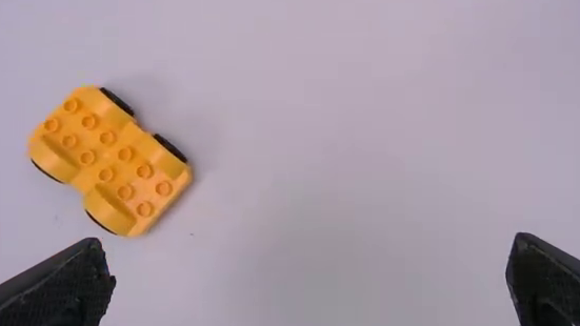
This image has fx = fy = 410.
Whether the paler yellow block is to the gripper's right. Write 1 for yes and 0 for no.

0

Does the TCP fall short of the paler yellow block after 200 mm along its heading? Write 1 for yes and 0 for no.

0

